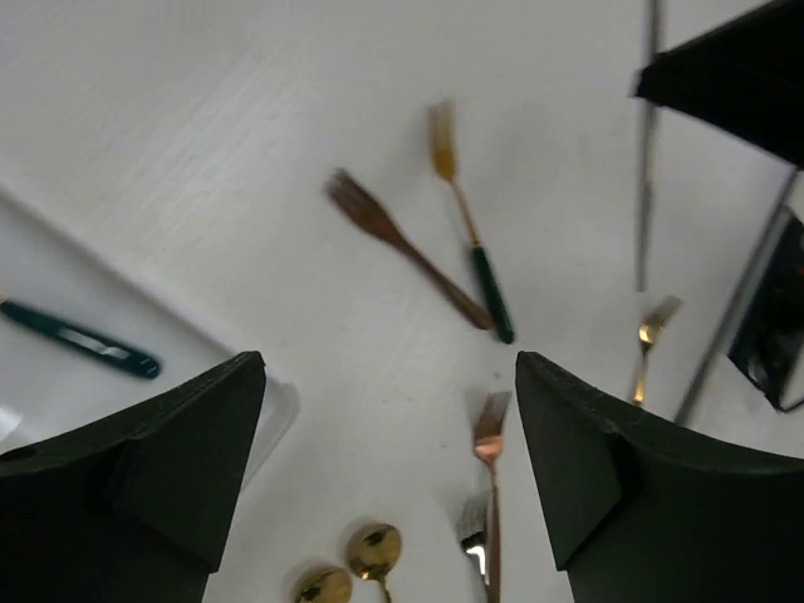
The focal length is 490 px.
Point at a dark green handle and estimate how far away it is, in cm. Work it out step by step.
Pixel: (495, 304)
Endpoints: (474, 246), (509, 343)
Size in the image = √((509 − 474)² + (343 − 246)²) = 103 px
Actual size ≈ 8.1 cm
Distance from the camera = focal length × actual size ÷ size in the image = 490 × 8.1 ÷ 103 = 38.5 cm
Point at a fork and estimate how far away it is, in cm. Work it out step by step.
Pixel: (347, 194)
Endpoints: (332, 178), (484, 330)
Size in the image = √((484 − 332)² + (330 − 178)²) = 215 px
Actual size ≈ 16.1 cm
Distance from the camera = focal length × actual size ÷ size in the image = 490 × 16.1 ÷ 215 = 36.7 cm
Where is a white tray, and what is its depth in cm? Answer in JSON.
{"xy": [57, 390], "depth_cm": 26.6}
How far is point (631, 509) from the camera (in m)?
0.073
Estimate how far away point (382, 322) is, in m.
0.352
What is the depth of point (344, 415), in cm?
34.1
